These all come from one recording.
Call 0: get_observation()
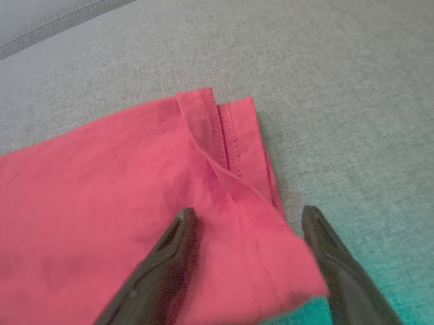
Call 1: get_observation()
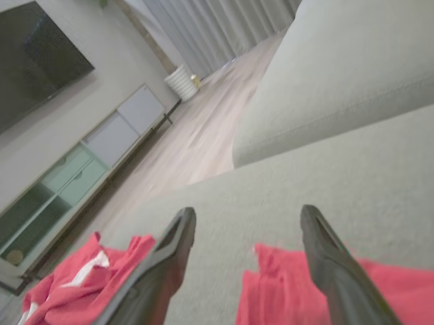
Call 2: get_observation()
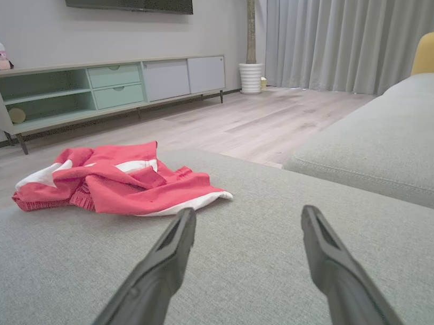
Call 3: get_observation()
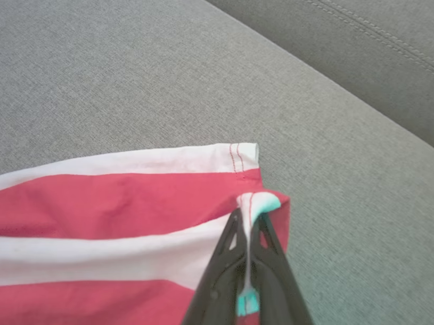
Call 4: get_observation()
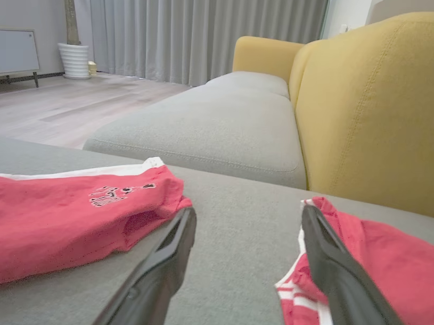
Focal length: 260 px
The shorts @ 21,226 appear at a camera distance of 9 inches.
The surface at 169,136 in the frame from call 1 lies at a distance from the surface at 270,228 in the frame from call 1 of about 100 inches.
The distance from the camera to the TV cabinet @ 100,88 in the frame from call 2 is 83 inches.
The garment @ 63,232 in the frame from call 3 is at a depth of 6 inches.
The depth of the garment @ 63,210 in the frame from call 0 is 5 inches.
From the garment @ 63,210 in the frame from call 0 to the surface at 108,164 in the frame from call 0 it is 1 inch.
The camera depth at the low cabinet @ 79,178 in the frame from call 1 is 86 inches.
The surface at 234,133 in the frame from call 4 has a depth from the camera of 28 inches.
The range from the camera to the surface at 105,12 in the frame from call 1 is 130 inches.
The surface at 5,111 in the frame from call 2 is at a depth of 68 inches.
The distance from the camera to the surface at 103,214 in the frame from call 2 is 14 inches.
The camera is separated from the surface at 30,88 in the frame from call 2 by 75 inches.
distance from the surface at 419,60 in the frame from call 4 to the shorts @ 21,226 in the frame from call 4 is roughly 22 inches
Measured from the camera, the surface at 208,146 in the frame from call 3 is 7 inches away.
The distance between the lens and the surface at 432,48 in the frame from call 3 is 10 inches.
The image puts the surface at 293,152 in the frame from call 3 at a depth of 7 inches.
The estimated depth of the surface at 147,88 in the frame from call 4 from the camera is 129 inches.
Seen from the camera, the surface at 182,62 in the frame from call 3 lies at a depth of 9 inches.
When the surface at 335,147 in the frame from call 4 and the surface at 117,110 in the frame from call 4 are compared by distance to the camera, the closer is the surface at 335,147 in the frame from call 4.
